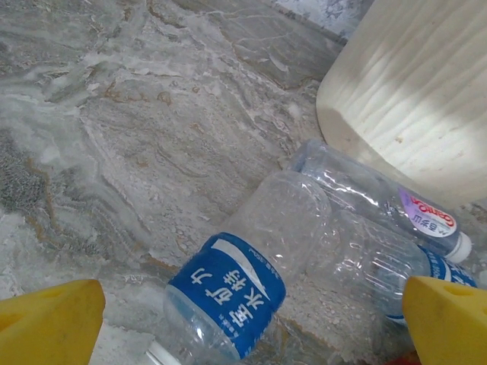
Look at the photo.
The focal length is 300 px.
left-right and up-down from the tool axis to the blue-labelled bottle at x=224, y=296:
1.4 cm to the left, 5.1 cm down
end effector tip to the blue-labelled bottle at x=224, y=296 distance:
7.1 cm
